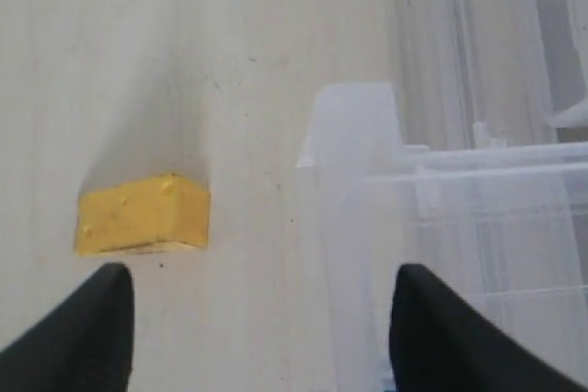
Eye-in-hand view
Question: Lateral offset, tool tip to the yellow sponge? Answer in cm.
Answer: Left by 5.4 cm

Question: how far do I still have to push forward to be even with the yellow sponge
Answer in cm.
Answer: 16.7 cm

